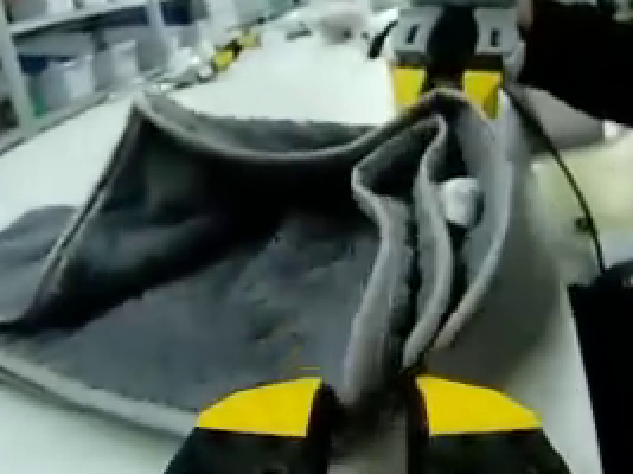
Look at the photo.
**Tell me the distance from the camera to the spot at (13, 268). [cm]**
about 28.1 cm

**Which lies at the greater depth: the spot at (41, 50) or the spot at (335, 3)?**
the spot at (41, 50)

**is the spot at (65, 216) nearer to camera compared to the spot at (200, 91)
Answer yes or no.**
yes

